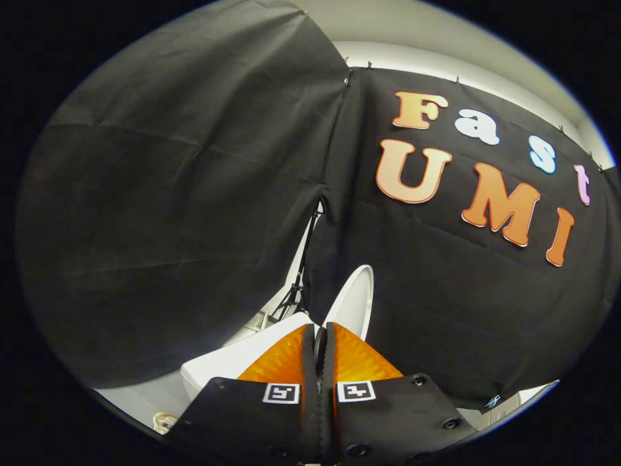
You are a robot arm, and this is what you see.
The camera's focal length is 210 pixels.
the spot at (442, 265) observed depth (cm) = 82
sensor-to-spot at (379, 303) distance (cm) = 100
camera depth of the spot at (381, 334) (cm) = 98
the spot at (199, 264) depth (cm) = 72
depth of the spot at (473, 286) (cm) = 71
